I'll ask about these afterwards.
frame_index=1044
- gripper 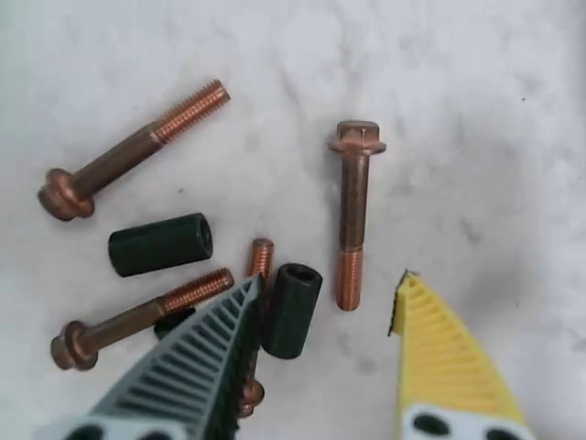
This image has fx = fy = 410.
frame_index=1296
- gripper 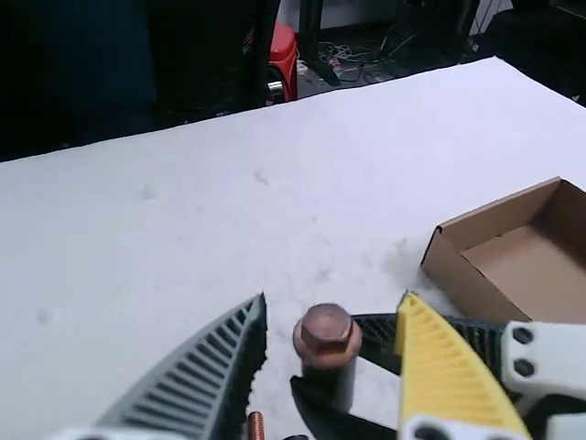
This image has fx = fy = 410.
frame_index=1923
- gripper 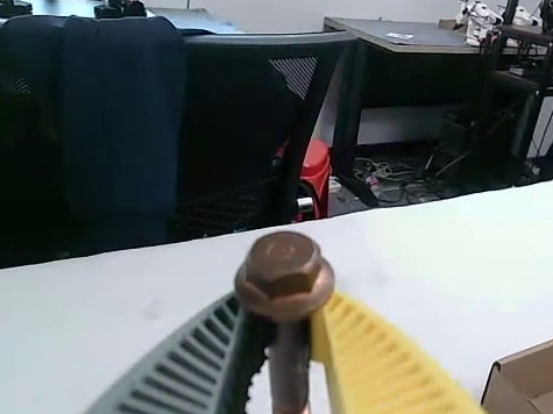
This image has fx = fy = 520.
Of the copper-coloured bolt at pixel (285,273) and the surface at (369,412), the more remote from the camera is the copper-coloured bolt at pixel (285,273).
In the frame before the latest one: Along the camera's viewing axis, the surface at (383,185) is four hundred seventy-four millimetres out.
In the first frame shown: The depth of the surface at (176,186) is one hundred sixty-nine millimetres.
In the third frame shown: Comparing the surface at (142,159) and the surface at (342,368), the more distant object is the surface at (142,159).
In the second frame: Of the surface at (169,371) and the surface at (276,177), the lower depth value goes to the surface at (169,371).
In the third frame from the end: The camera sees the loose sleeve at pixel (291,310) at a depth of one hundred sixty-seven millimetres.
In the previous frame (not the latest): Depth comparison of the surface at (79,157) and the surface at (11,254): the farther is the surface at (79,157).
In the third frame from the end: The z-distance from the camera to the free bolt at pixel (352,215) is one hundred sixty-three millimetres.
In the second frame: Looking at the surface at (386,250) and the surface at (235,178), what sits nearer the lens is the surface at (386,250).
